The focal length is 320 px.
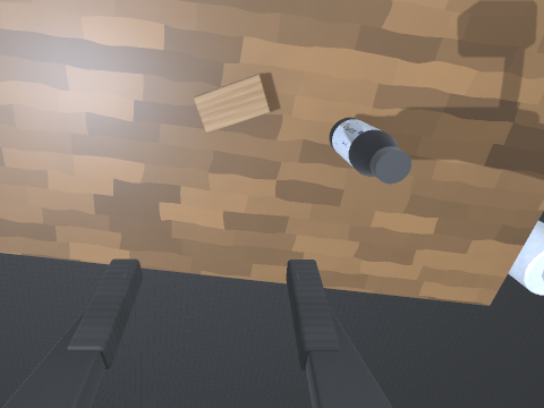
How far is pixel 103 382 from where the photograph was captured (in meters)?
1.557

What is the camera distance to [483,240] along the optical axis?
18.99 inches

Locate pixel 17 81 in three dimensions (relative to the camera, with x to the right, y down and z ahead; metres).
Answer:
(-0.294, -0.142, 0.337)

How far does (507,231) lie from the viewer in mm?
479

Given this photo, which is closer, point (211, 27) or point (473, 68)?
point (211, 27)

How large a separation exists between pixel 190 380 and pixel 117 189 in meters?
1.525

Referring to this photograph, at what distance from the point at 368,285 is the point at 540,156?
26.9cm

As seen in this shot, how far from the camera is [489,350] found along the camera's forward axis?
1652mm

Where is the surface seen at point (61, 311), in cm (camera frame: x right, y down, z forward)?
(-96.4, 49.0, 135.5)

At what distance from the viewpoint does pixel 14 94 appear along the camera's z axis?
0.342 m

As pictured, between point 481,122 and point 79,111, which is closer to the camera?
point 79,111

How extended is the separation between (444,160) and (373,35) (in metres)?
0.180

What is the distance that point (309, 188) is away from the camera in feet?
1.396

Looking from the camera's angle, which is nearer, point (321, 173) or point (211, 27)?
point (211, 27)

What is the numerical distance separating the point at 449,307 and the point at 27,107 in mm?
1693

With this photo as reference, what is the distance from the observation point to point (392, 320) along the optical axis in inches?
60.08

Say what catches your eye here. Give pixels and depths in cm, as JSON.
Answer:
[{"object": "bottle", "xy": [370, 151], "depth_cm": 29.9}, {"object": "block", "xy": [231, 103], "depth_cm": 34.7}]

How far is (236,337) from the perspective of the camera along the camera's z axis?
1498 mm
